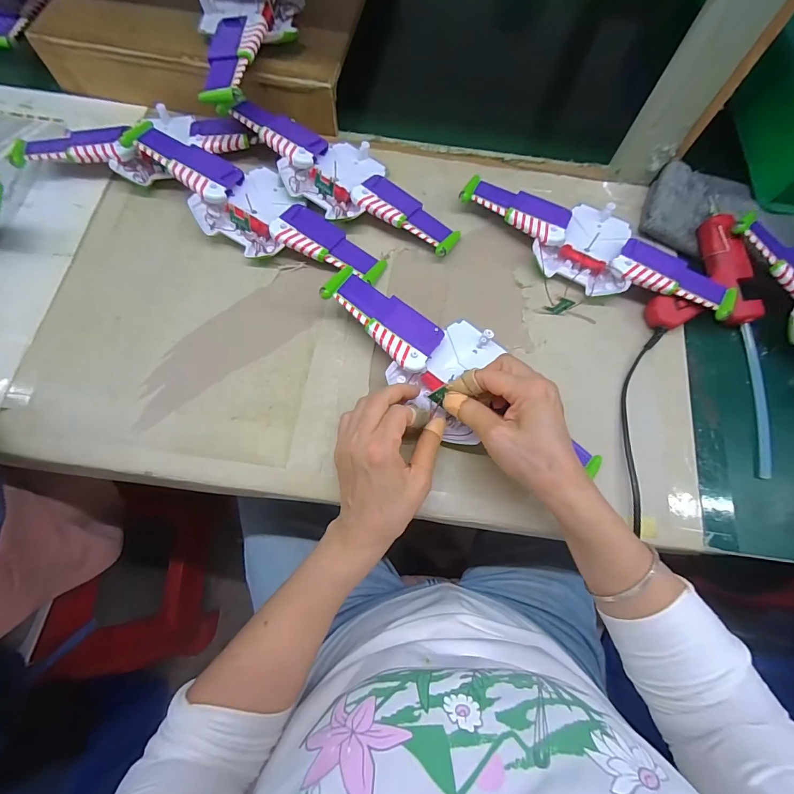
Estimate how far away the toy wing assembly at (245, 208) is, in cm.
42.3
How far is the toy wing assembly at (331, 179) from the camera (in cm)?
43.9
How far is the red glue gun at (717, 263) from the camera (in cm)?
41.6
